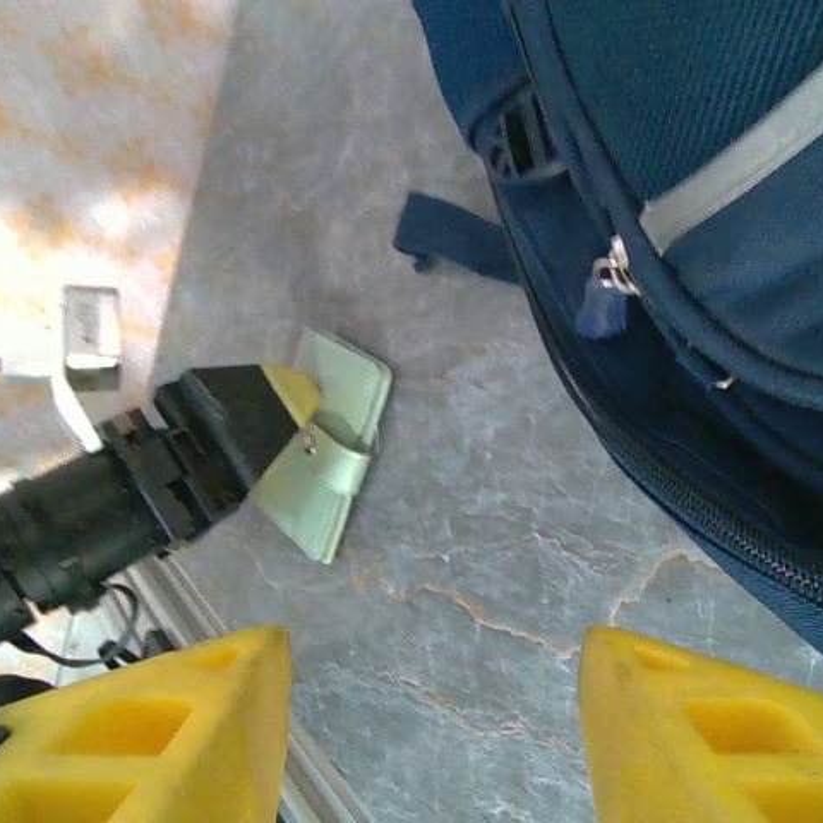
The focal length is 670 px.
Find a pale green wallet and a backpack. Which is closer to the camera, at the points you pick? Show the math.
Pale green wallet: pixel (309, 489), depth ≈ 34.9 cm
Backpack: pixel (734, 180), depth ≈ 12.4 cm
Comparison: 12.4 < 34.9
Answer: backpack
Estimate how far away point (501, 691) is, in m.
0.25
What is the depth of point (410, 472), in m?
0.31
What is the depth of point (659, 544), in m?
0.21
